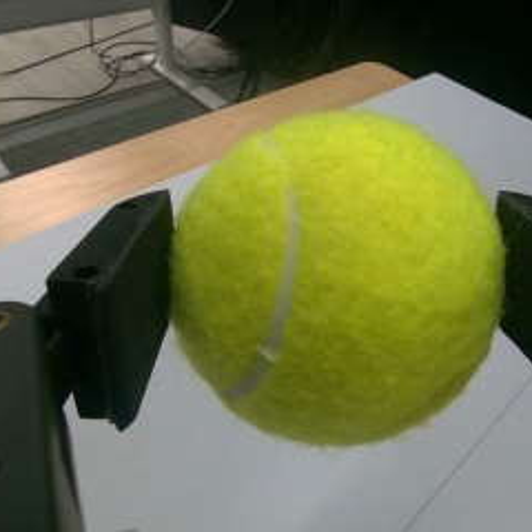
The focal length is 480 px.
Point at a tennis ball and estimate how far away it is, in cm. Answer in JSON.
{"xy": [338, 249], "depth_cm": 8.0}
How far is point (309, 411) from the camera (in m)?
0.088
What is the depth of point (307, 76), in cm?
161.0
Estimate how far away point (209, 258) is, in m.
0.091
